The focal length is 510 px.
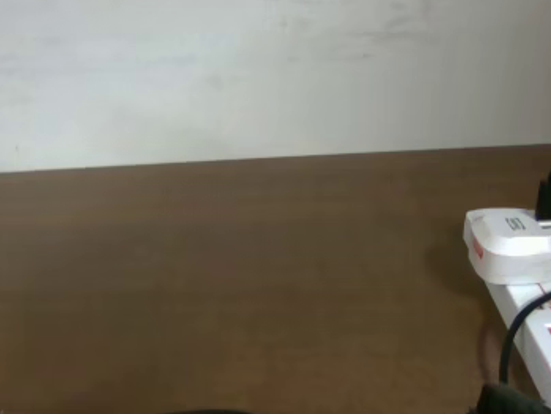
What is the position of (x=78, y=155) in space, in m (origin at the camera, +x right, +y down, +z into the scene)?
(-0.252, -0.065, 0.635)

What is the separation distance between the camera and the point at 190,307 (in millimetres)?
387

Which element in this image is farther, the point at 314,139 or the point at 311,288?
the point at 314,139

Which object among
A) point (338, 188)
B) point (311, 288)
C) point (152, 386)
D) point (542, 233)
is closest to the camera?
point (152, 386)

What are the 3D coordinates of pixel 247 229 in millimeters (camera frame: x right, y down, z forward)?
(-28, 22, 484)

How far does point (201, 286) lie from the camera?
40.9 cm

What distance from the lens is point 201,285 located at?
1.349 feet

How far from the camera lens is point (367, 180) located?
1.846 feet

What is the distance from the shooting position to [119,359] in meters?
0.34

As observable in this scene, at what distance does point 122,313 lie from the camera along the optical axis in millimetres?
385

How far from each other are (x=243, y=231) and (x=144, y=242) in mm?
94

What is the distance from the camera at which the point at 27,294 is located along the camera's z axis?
0.41 m

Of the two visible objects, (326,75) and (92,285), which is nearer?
(92,285)

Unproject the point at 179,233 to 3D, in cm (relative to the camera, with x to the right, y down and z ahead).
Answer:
(-9.3, 2.5, 48.8)

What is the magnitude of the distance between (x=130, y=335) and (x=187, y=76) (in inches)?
13.10

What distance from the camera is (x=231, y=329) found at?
36.3 cm

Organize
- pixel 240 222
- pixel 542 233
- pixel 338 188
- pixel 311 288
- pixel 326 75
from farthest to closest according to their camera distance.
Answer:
pixel 326 75
pixel 338 188
pixel 240 222
pixel 311 288
pixel 542 233

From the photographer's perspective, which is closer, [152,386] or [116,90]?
[152,386]

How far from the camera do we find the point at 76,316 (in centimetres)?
38.3

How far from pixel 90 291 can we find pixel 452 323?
0.913ft

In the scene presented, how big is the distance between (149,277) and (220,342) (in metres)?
0.10

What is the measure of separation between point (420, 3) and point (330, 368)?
40.5 cm

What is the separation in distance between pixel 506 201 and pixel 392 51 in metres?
0.20
